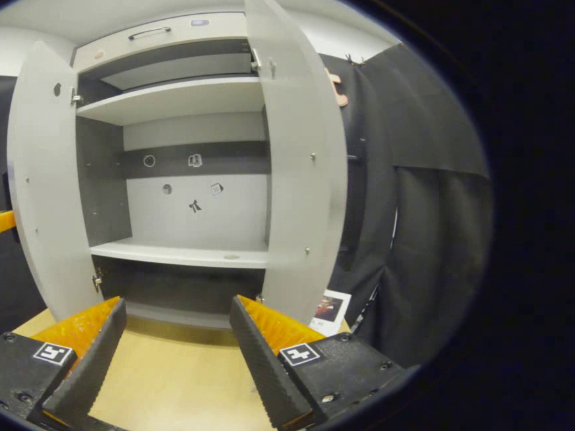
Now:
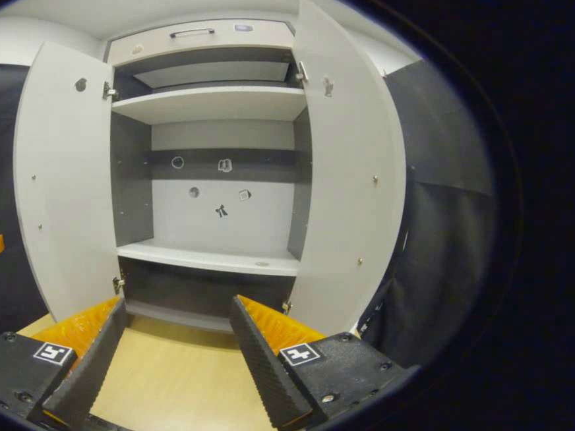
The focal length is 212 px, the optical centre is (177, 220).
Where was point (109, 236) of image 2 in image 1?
[82, 236]
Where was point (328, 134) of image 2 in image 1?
[279, 118]
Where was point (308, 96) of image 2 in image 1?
[262, 83]
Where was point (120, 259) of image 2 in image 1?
[94, 258]
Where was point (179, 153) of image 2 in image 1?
[150, 152]
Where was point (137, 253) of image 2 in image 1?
[112, 251]
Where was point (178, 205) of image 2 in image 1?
[153, 203]
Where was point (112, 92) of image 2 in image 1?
[77, 98]
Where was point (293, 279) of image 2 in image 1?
[263, 272]
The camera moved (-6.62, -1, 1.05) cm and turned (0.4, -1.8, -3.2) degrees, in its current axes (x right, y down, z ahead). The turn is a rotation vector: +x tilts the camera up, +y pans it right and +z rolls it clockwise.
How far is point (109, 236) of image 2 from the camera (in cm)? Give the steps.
Same point in image 1: (82, 236)
Lens distortion: too large to triangulate
Estimated depth ~ 54.4 cm
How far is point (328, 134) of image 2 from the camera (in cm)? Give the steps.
Same point in image 1: (279, 118)
Lens distortion: too large to triangulate
Estimated depth ~ 24.8 cm
